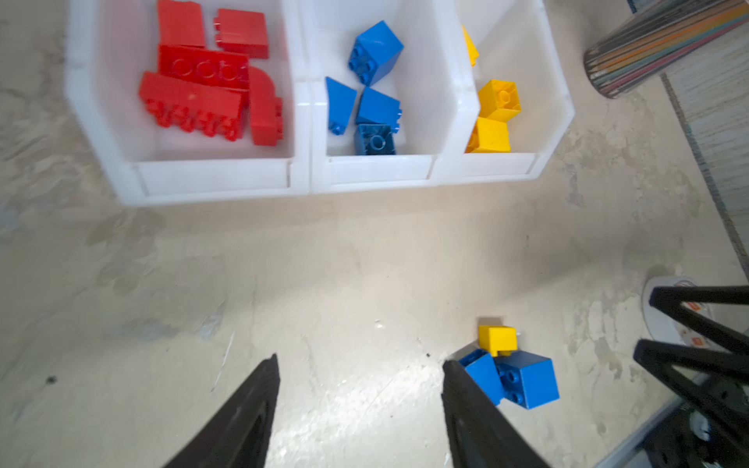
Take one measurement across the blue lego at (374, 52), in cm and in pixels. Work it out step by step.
True size ~ 5.1 cm
Endpoints: (352, 70), (395, 36)
Apparent size = sqrt((395 - 352)**2 + (70 - 36)**2) = 55 px
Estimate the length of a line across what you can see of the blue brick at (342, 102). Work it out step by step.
True size ~ 4.4 cm
Endpoints: (341, 83), (344, 132)
Apparent size = sqrt((344 - 341)**2 + (132 - 83)**2) = 49 px
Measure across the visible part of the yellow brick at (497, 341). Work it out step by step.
True size ~ 3.6 cm
Endpoints: (478, 341), (517, 341)
Apparent size = 517 - 478 = 39 px
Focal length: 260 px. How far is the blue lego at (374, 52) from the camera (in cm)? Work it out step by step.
Depth = focal length * true size / apparent size = 260 * 5.1 / 55 = 24.1 cm
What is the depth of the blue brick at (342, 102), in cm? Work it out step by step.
Depth = focal length * true size / apparent size = 260 * 4.4 / 49 = 23.3 cm
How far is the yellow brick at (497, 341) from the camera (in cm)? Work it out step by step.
Depth = focal length * true size / apparent size = 260 * 3.6 / 39 = 24.0 cm
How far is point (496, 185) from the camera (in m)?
0.302
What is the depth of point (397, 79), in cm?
28.3
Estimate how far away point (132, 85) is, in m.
0.174
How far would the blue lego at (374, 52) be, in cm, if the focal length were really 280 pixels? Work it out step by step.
Depth = focal length * true size / apparent size = 280 * 5.1 / 55 = 26.0 cm
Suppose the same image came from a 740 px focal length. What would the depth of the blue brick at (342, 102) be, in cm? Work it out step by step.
Depth = focal length * true size / apparent size = 740 * 4.4 / 49 = 66.4 cm
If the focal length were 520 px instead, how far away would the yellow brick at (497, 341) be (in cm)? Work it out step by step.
Depth = focal length * true size / apparent size = 520 * 3.6 / 39 = 48.0 cm
